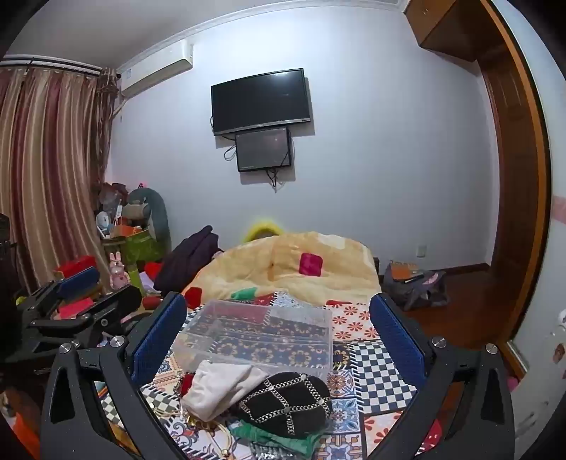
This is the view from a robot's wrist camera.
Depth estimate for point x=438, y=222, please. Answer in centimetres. approx. 141.9cm
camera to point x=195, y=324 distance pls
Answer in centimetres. approx. 36.7cm
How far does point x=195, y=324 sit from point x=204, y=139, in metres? approx. 1.584m
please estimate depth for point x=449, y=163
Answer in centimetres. approx. 127.1cm
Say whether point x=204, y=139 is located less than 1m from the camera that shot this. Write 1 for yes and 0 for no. 0
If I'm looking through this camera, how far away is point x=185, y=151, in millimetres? approx. 1628mm
